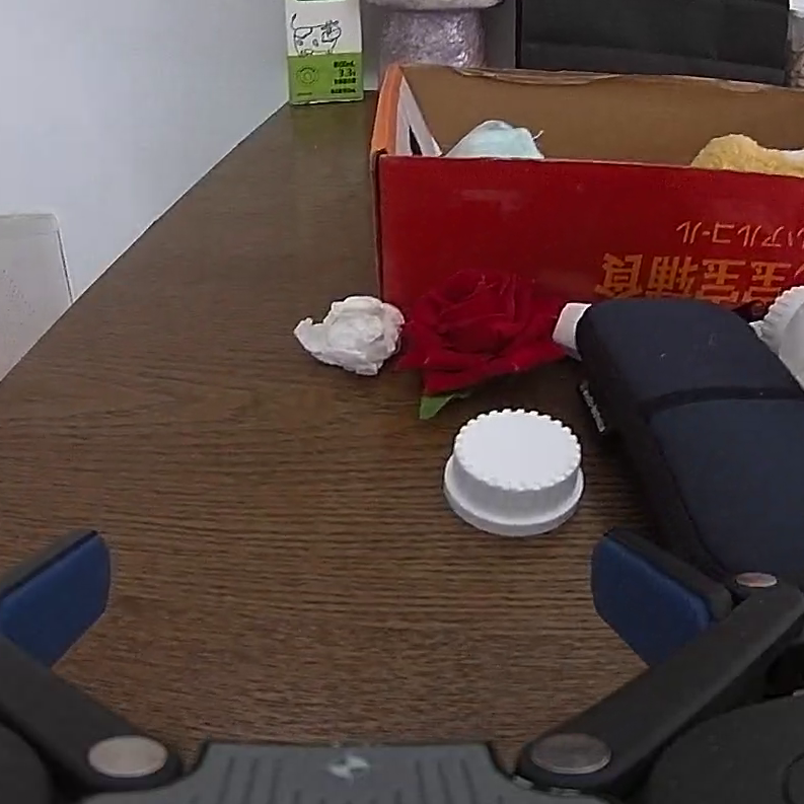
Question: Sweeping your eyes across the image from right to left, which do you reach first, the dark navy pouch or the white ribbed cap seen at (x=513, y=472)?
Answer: The dark navy pouch.

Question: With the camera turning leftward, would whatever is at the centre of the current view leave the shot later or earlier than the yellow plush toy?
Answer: Later.

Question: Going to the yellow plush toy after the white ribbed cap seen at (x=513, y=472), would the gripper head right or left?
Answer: Right.

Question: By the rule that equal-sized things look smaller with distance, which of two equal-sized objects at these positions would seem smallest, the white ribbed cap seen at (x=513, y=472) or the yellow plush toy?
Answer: The yellow plush toy.

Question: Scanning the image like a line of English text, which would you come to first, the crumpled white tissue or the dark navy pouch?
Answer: The crumpled white tissue.

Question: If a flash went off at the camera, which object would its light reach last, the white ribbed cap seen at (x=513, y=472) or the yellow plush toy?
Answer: The yellow plush toy.

